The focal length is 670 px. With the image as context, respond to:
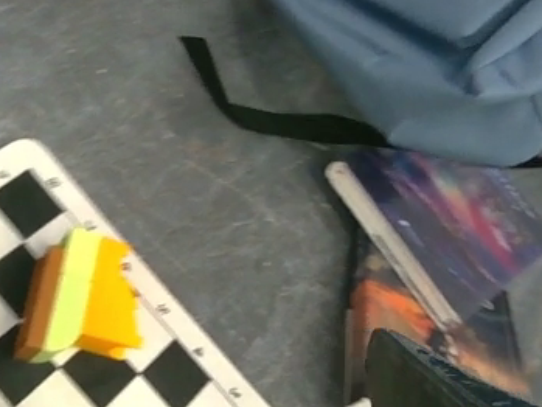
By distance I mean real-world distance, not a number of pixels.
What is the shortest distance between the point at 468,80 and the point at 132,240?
229 millimetres

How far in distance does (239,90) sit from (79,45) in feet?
0.454

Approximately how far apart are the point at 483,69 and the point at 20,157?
0.933 ft

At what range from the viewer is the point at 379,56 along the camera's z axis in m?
0.430

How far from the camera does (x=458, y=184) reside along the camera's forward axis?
61.4 centimetres

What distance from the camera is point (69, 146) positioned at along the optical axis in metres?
0.456

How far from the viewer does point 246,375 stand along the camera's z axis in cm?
45.7

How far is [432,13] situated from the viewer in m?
0.418

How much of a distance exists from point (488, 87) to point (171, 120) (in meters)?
0.232

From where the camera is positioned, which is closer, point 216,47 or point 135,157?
point 135,157

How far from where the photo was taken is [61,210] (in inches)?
16.90

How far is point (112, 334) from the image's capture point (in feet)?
1.248

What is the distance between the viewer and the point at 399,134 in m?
0.438

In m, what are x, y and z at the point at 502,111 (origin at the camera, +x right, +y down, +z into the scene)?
(0.128, -0.051, 0.404)

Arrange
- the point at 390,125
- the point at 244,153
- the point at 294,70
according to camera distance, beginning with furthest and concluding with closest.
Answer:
the point at 294,70, the point at 244,153, the point at 390,125

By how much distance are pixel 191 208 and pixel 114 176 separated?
62 mm

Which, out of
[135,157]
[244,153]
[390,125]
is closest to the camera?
[390,125]

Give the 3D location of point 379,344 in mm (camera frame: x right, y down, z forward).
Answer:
(22, 30, 143)

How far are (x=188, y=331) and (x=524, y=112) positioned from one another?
24.1cm

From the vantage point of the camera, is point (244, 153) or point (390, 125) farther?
point (244, 153)

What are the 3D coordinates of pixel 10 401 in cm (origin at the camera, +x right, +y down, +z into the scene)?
(-14.9, 11.3, 36.0)

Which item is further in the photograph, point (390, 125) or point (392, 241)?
point (392, 241)

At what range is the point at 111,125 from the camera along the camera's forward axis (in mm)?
484
